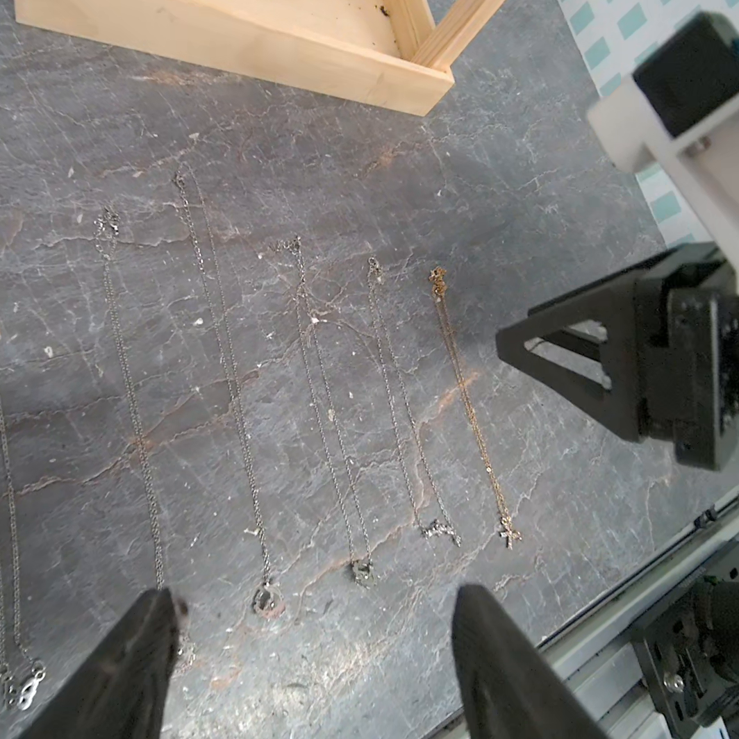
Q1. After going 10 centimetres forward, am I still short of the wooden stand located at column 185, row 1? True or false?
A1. true

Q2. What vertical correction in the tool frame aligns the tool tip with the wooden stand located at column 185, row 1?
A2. Shift 13.6 centimetres up.

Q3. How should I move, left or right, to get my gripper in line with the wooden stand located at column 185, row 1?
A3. My answer: left.

